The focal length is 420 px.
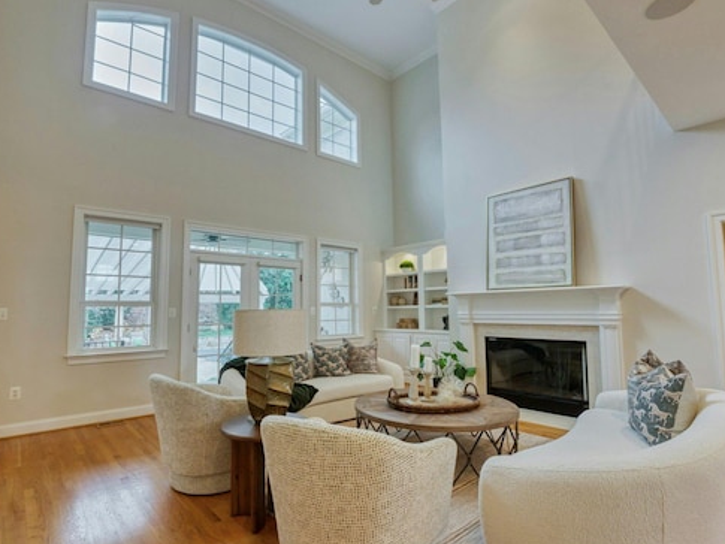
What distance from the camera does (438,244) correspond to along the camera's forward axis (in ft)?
22.8

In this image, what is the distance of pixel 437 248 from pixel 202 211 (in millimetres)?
3840

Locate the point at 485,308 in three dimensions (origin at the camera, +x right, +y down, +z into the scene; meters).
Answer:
(1.47, 0.44, 5.22)

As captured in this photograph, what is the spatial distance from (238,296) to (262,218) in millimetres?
1155

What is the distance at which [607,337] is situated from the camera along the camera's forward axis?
4269 mm

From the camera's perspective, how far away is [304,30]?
6624 millimetres

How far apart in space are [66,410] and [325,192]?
4.47 m

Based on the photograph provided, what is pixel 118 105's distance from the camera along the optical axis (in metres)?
4.67

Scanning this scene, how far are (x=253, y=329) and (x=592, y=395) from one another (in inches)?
145

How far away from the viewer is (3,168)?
3.91 meters

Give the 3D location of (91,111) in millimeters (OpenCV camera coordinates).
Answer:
(-3058, -1816, 4479)

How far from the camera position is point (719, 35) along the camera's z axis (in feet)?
8.55

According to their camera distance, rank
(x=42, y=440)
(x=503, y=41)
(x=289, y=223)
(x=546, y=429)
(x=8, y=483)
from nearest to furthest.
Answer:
(x=8, y=483), (x=42, y=440), (x=546, y=429), (x=503, y=41), (x=289, y=223)

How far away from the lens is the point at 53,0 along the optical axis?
4262mm

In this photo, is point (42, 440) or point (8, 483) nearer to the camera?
point (8, 483)

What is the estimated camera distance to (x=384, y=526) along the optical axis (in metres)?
1.61

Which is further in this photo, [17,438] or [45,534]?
[17,438]

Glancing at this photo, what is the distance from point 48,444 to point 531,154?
5.76m

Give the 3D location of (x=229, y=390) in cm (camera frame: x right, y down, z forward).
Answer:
(-106, 94, 329)

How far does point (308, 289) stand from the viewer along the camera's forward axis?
6.38 metres

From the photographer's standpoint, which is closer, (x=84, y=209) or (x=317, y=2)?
(x=84, y=209)

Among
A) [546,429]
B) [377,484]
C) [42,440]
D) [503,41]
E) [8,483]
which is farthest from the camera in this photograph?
[503,41]

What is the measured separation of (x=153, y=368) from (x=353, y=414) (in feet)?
7.88
